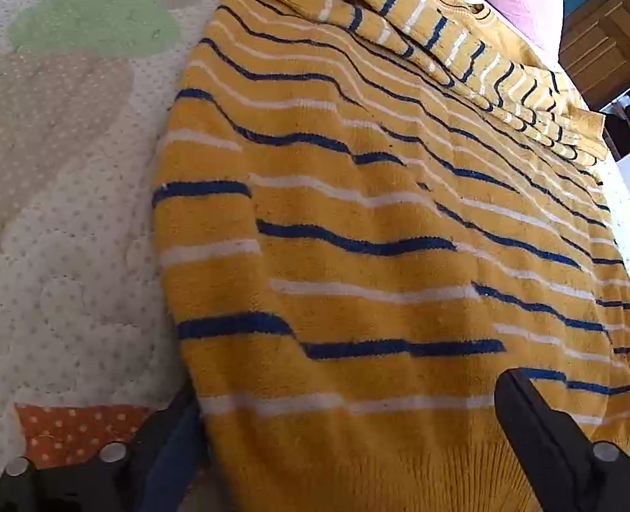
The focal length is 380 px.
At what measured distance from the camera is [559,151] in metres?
0.294

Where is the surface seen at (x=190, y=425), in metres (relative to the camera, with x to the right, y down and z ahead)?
(-0.032, 0.041, 0.084)

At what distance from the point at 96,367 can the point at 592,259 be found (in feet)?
1.096

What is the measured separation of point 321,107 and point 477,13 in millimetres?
371

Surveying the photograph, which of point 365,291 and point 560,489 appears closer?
point 560,489

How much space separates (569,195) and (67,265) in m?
0.353

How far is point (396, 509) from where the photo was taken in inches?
3.64

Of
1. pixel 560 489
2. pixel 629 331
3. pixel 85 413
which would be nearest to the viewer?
pixel 560 489

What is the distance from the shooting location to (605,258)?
0.254 metres

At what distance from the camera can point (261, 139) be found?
137 millimetres

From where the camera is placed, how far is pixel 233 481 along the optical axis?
8.3 centimetres

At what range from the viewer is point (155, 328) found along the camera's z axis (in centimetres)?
10.3

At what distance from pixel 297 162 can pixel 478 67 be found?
225 millimetres

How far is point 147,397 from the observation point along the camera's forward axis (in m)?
0.096

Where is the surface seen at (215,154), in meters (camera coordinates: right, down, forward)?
(-0.032, -0.032, 0.116)

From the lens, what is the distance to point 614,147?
161.7cm

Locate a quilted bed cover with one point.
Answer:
(23, 173)

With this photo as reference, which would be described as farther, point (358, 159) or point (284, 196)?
point (358, 159)

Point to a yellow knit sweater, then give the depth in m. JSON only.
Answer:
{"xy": [383, 235], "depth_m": 0.138}
